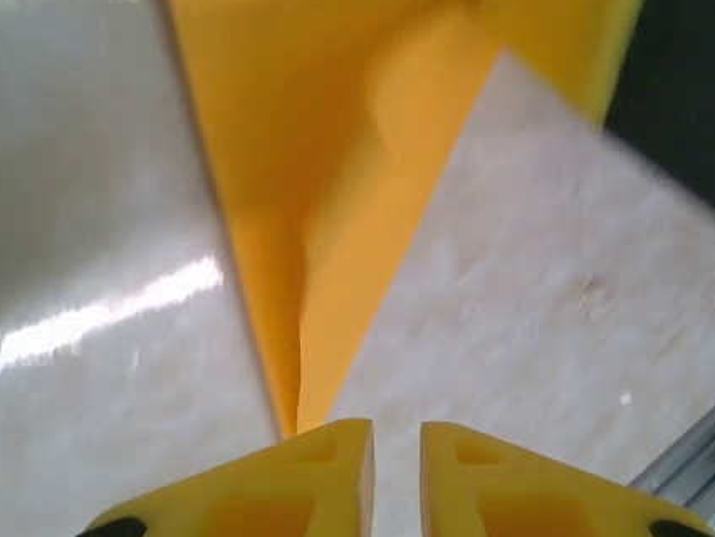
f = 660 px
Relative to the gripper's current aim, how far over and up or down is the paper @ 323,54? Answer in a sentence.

Translate 1.6 centimetres left and 4.1 centimetres up.

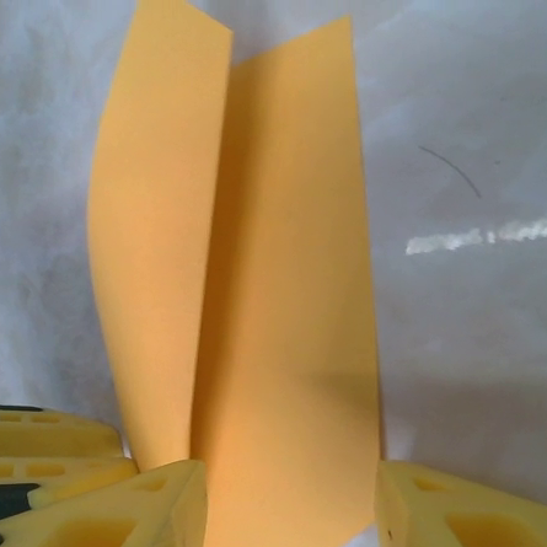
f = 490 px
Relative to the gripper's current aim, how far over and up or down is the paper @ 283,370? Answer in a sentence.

Translate 0.2 centimetres left and 0.9 centimetres up.

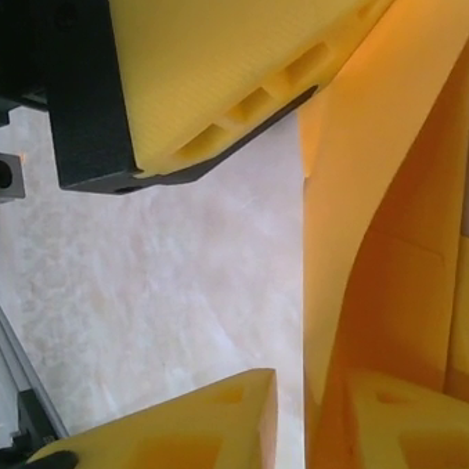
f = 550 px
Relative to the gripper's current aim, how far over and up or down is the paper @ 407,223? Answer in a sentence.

Translate 1.5 centimetres right and 2.9 centimetres up.

